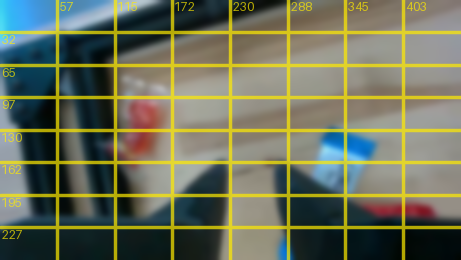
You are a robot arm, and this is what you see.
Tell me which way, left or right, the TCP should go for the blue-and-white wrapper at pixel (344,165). Hmm, right.
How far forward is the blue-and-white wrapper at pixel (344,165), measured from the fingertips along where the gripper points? About 1.7 inches.
